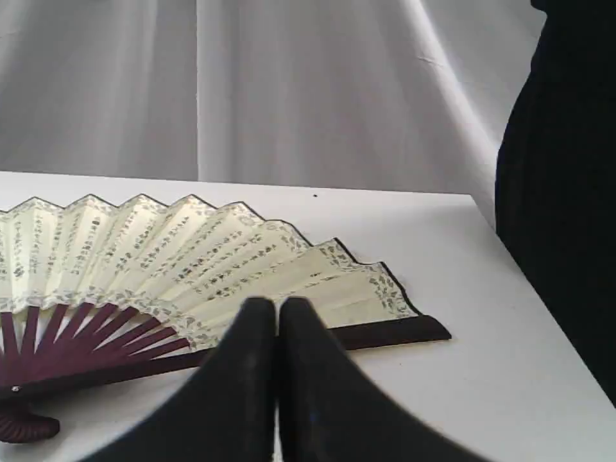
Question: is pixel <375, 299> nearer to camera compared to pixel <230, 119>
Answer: yes

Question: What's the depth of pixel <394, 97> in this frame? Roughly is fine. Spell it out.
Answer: one hundred thirty-eight centimetres

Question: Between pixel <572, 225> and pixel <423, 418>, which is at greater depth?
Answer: pixel <572, 225>

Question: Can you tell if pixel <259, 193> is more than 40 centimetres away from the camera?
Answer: yes

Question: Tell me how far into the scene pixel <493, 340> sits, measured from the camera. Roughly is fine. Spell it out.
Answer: forty-seven centimetres

